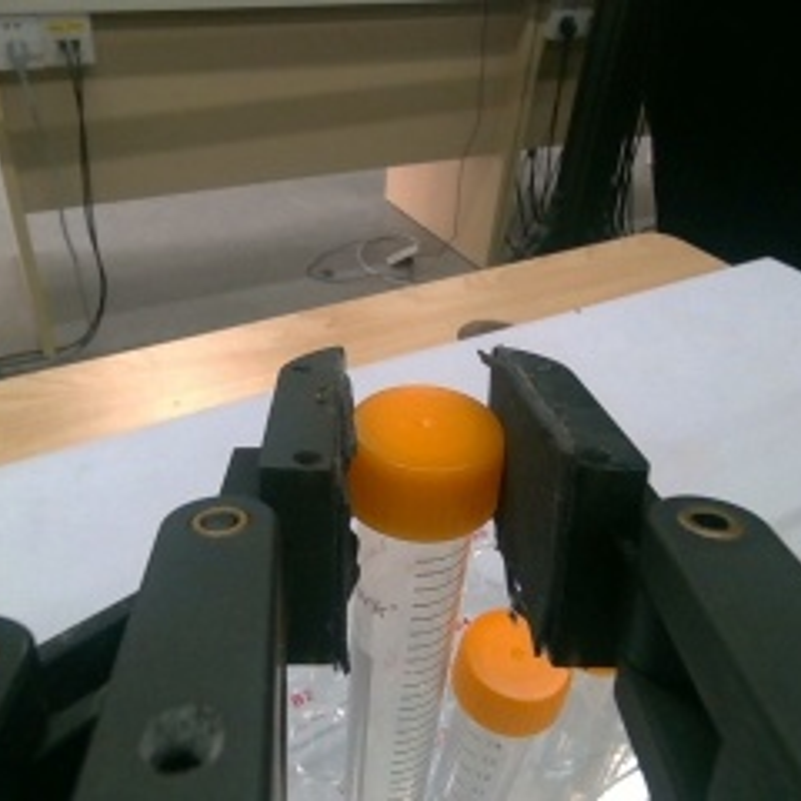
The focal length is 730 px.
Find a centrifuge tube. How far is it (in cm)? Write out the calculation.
Pixel: (508, 682)
Edges: (459, 703), (555, 720)
Size in pixels = √((555 − 459)² + (720 − 703)²) = 97 px
Actual size ≈ 1.8 cm
Depth = focal length × actual size / size in pixels = 730 × 1.8 / 97 = 13.5 cm
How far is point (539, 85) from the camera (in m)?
1.710
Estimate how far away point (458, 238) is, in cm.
207.0
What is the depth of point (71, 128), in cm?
134.2
